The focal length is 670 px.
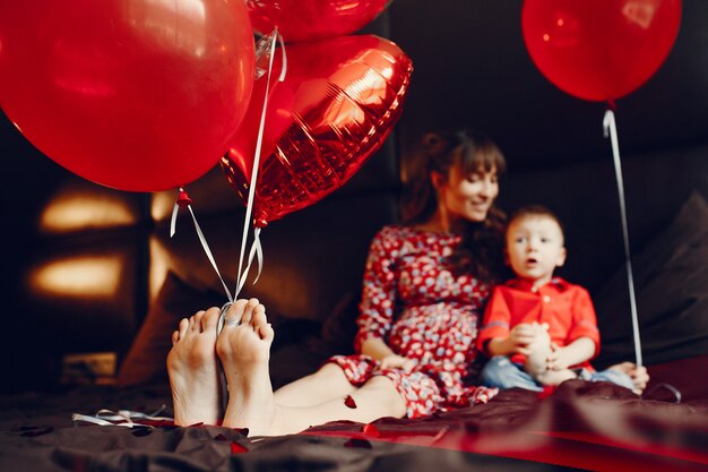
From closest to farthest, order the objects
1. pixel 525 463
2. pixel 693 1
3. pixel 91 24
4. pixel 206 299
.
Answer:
1. pixel 525 463
2. pixel 91 24
3. pixel 693 1
4. pixel 206 299

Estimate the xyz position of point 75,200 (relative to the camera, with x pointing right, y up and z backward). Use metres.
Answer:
(-0.96, 0.12, -2.30)

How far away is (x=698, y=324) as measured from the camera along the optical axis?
133cm

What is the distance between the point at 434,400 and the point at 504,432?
0.58 m

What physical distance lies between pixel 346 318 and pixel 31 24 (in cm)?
110

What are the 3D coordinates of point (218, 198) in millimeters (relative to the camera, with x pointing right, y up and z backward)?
(-420, 116, -2088)

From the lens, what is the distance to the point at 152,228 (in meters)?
2.24

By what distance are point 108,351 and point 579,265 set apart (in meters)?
1.50

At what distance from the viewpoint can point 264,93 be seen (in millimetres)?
1029

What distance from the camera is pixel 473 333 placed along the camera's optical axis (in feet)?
4.75

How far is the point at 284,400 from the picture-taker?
1140 millimetres

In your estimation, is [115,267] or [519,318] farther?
[115,267]

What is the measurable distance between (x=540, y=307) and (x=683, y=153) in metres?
0.53

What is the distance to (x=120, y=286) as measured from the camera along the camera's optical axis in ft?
7.23

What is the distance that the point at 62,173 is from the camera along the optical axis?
7.70ft

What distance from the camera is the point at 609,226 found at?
1588 millimetres

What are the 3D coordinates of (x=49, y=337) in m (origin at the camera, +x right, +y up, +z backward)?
(-1.03, -0.34, -2.27)

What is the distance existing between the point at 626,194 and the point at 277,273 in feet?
3.17

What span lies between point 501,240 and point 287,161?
70 centimetres

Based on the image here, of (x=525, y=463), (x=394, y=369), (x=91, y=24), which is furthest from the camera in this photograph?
(x=394, y=369)

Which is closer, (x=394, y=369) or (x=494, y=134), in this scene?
(x=394, y=369)

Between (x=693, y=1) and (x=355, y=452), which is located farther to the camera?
(x=693, y=1)

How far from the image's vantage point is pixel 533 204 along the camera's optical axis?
1.67 metres
